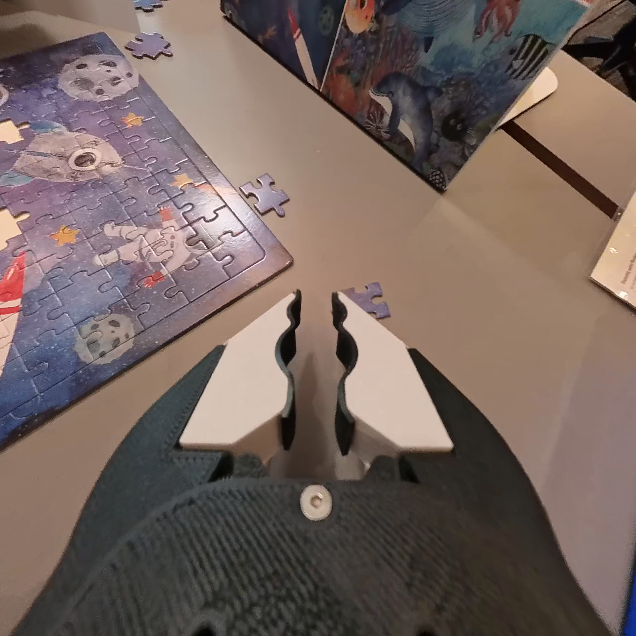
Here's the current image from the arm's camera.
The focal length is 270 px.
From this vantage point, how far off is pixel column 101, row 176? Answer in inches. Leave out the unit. 7.9
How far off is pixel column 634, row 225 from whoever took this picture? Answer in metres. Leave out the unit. 0.239
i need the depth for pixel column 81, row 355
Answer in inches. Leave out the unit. 6.3
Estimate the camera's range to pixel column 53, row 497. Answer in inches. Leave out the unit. 5.4
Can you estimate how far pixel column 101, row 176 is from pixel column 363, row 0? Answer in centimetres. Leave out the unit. 23.6
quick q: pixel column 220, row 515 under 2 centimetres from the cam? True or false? false
